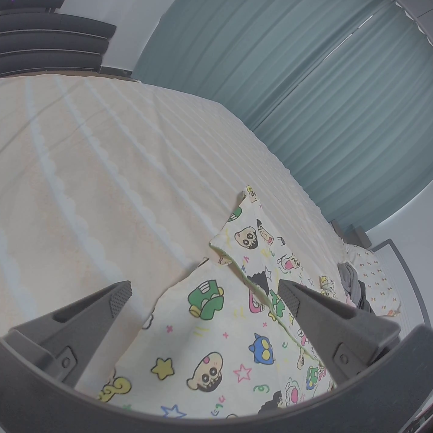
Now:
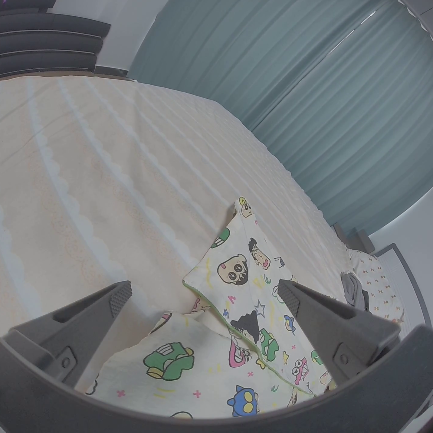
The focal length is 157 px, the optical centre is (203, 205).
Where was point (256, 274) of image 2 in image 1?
[263, 246]
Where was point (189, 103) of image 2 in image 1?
[197, 104]
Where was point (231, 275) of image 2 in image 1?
[244, 241]
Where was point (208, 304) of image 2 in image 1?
[229, 260]
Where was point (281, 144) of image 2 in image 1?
[281, 143]
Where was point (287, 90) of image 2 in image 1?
[287, 92]
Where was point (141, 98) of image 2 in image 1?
[157, 100]
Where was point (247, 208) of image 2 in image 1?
[253, 194]
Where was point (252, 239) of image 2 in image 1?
[258, 220]
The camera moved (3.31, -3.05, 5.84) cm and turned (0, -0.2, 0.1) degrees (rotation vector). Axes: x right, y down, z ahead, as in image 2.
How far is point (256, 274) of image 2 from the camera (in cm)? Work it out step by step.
Same point in image 1: (263, 246)
Lens distortion: too large to triangulate
Estimated depth ≈ 23.9 cm
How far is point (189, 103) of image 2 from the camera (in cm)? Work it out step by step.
Same point in image 1: (197, 104)
Lens distortion: too large to triangulate
Estimated depth ≈ 62.2 cm
